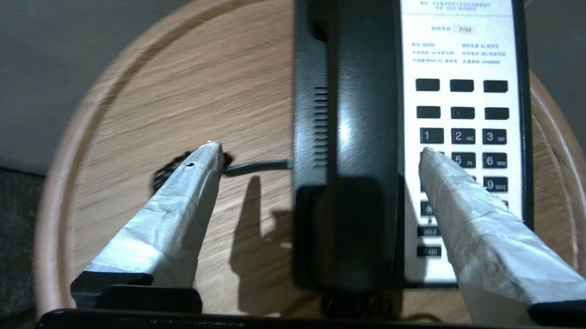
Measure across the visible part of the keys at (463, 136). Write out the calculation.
Actual size ≈ 1.5 cm
Endpoints: (451, 136), (474, 136)
Size in the image = 474 − 451 = 23 px
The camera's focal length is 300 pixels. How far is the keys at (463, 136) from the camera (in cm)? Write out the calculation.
Depth = focal length × actual size ÷ size in the image = 300 × 1.5 ÷ 23 = 19.6 cm
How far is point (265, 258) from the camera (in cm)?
20.9
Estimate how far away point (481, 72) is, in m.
0.182
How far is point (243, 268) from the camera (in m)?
0.208
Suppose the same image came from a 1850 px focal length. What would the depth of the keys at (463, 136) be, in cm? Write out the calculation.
Depth = focal length × actual size ÷ size in the image = 1850 × 1.5 ÷ 23 = 120.7 cm
